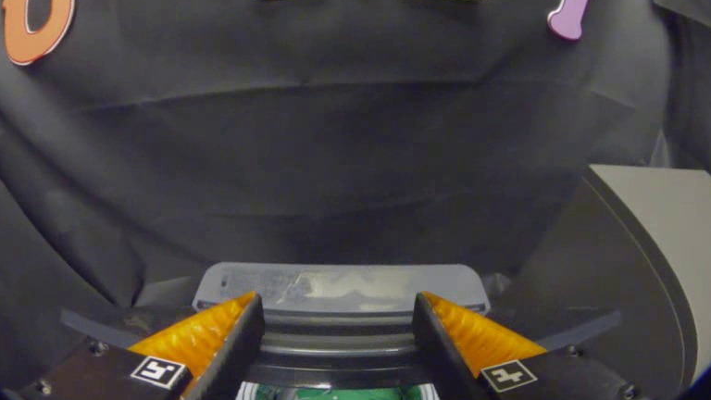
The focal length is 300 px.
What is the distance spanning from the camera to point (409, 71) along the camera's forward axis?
43.4 centimetres

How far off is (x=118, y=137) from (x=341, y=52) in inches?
18.23

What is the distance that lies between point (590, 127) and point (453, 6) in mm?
509

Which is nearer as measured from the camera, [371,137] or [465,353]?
[465,353]

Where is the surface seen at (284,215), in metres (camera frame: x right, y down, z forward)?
(-0.156, 0.040, 0.649)

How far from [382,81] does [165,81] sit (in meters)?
0.37

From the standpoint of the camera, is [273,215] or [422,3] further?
[273,215]

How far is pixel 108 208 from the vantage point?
0.56m

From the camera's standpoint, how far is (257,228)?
2.208ft

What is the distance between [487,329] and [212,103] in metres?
0.50

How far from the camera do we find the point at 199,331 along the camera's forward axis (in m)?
0.10

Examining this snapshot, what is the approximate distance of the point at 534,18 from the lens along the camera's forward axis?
359mm

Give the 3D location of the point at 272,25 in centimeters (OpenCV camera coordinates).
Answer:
(-12.0, -28.9, 34.9)

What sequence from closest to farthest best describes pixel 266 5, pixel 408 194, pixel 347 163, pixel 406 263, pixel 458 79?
pixel 266 5 → pixel 458 79 → pixel 347 163 → pixel 408 194 → pixel 406 263

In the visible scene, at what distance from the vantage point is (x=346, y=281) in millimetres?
316

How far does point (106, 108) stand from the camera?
0.39 meters

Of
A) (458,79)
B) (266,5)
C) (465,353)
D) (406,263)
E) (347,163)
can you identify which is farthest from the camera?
(406,263)

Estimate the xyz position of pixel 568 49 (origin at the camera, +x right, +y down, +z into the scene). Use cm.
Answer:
(44.2, -33.9, 40.8)

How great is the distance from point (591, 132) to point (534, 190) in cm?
24.4

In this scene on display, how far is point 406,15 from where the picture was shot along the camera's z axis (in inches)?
14.10

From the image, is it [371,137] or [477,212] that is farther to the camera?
[477,212]

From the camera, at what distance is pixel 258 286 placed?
0.30 meters

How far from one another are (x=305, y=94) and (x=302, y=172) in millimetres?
180
